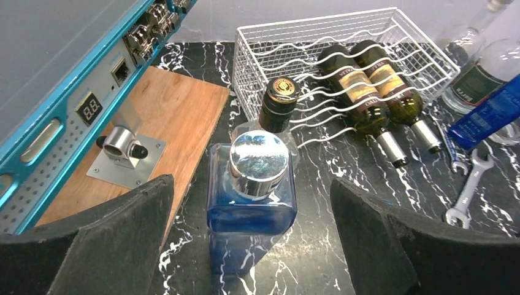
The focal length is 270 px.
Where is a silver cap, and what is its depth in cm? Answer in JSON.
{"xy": [259, 153], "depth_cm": 15.4}
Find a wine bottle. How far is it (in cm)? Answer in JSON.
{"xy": [369, 117], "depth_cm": 51.3}
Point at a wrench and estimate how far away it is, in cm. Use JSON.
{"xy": [455, 214], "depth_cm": 48.8}
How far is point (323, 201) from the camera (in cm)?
47.6
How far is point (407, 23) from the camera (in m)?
0.558
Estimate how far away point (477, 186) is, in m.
0.535
